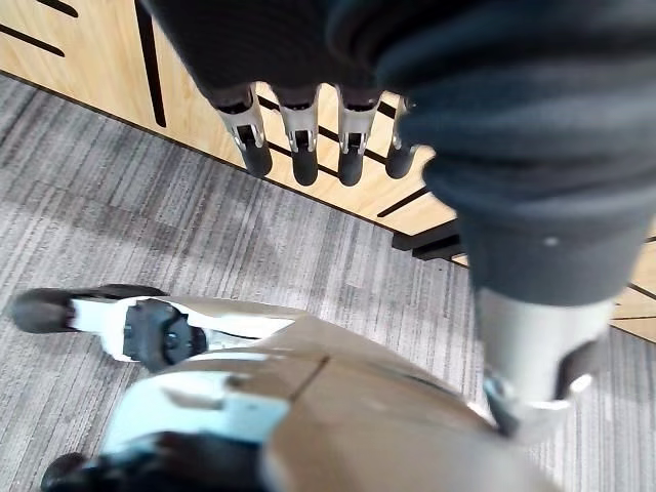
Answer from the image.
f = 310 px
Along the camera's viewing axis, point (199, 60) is 0.07 m out.
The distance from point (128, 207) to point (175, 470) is 0.61 m.
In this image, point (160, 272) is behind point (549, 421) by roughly 0.50 m.
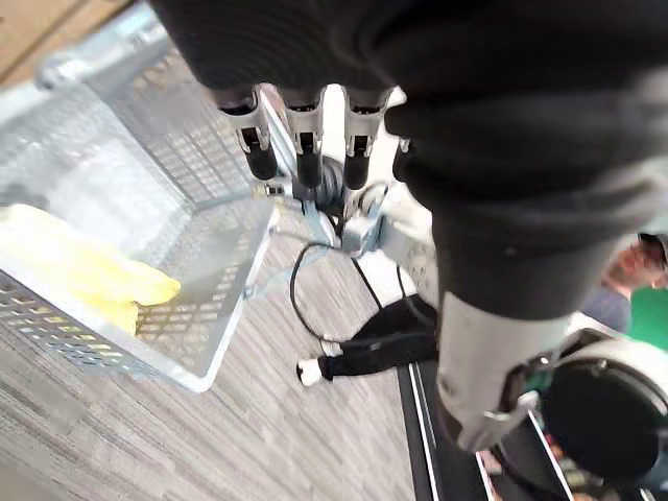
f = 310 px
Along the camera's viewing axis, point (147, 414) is 0.85 m out.
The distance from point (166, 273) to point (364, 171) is 0.43 m.
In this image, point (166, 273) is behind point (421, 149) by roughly 0.43 m.
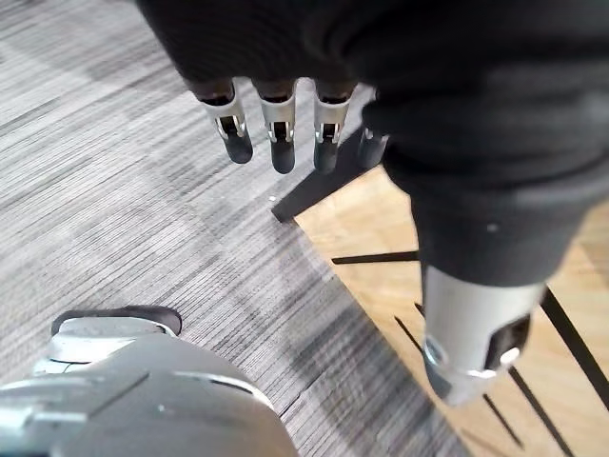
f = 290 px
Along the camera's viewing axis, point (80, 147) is 0.57 m out.
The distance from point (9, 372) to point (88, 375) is 0.50 m.
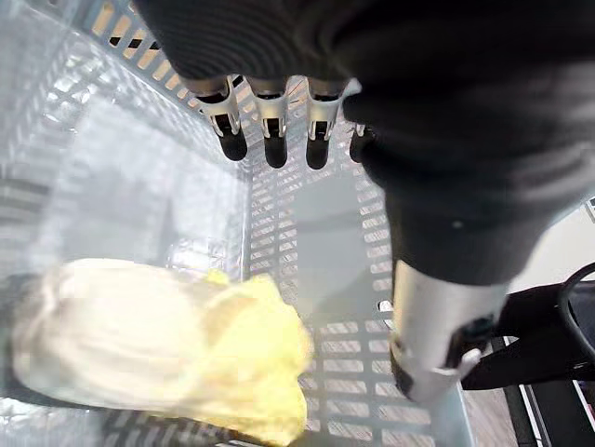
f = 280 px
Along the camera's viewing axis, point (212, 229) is 0.31 m out.
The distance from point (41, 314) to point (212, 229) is 0.18 m.
